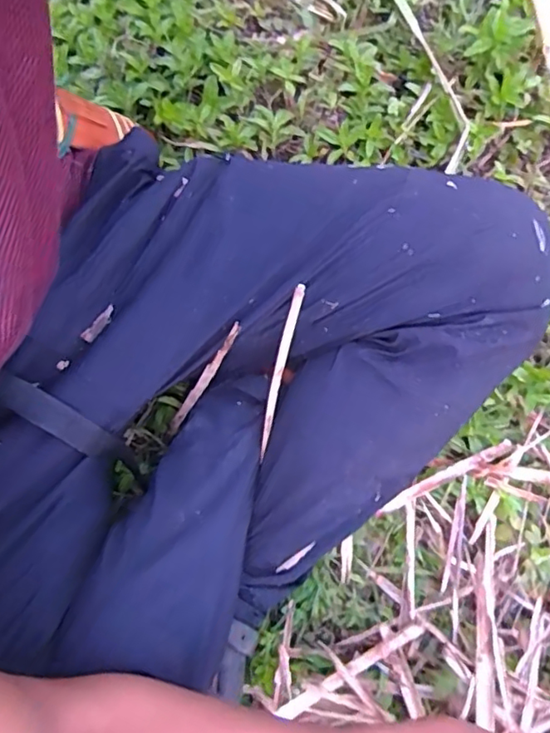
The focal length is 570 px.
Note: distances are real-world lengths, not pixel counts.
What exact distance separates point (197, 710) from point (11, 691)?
113 mm

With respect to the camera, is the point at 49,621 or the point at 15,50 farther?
the point at 49,621

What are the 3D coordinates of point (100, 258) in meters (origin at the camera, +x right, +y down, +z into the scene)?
(-0.139, -0.086, 0.455)

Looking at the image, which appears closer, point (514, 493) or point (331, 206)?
point (331, 206)

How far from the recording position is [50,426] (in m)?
0.423

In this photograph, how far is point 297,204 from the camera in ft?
1.463

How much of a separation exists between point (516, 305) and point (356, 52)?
0.353 metres

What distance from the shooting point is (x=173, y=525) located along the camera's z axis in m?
0.444

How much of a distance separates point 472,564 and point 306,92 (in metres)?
0.517

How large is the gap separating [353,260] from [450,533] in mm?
299

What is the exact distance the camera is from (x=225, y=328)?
0.452m

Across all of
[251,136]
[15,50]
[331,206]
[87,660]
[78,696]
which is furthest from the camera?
[251,136]

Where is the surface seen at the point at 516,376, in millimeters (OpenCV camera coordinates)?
(234, 9, 556)

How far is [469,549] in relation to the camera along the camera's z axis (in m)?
0.560

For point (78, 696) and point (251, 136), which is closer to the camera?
point (78, 696)

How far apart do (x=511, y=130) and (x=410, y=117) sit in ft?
0.340

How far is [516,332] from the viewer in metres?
0.404

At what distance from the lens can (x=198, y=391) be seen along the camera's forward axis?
49.0 cm

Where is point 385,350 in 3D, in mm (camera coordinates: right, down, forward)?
(80, -12, 415)

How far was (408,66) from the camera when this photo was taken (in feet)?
2.004

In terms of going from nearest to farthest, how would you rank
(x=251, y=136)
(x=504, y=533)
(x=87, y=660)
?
(x=87, y=660), (x=504, y=533), (x=251, y=136)

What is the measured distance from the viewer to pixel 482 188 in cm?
41.3

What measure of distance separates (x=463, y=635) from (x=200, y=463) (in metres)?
0.300
